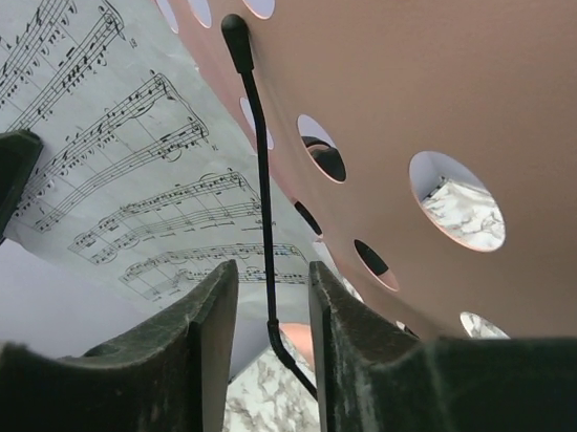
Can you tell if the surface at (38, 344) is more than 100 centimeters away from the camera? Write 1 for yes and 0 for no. 0
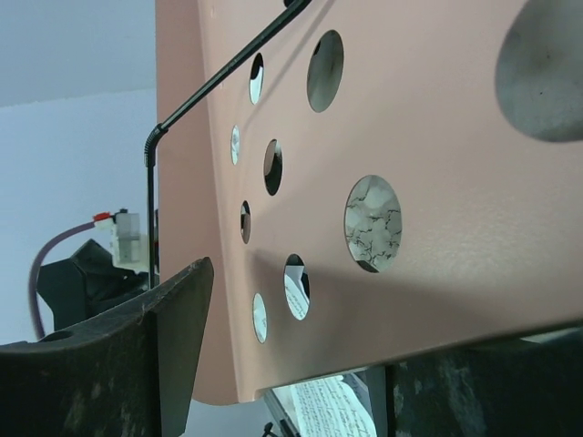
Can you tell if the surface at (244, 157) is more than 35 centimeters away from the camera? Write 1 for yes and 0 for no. 0
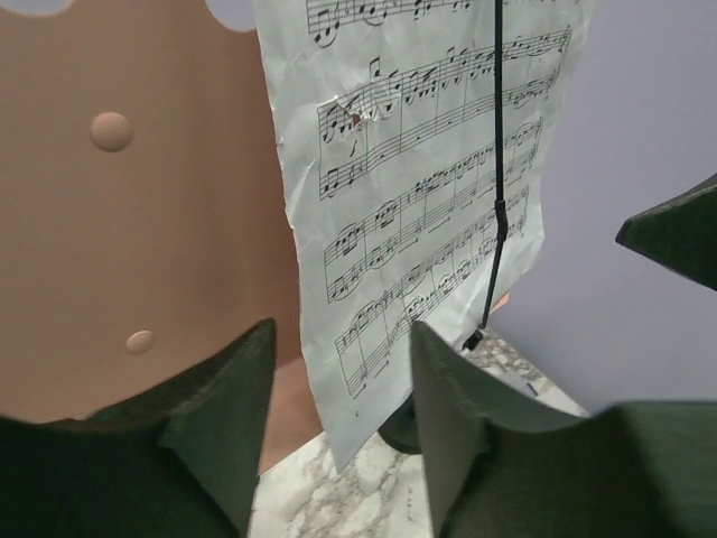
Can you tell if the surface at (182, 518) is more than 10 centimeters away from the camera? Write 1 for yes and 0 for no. 0
